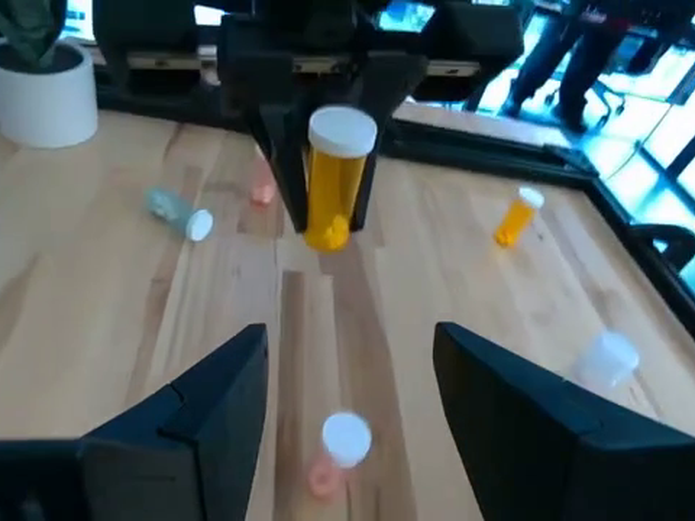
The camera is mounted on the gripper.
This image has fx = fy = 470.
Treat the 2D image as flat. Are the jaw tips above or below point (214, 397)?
The jaw tips appear above point (214, 397) in the 2D image.
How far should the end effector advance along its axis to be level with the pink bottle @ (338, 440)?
Close to 9.6 centimetres.
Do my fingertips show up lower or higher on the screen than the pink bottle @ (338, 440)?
In the 2D image, the fingertips appear higher than the pink bottle @ (338, 440).
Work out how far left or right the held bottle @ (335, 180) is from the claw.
It comes to 0.3 centimetres to the left.
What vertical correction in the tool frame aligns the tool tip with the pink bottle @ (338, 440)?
It's 11.5 centimetres down in the gripper's frame.
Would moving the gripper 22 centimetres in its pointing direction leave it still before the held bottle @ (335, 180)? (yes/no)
No
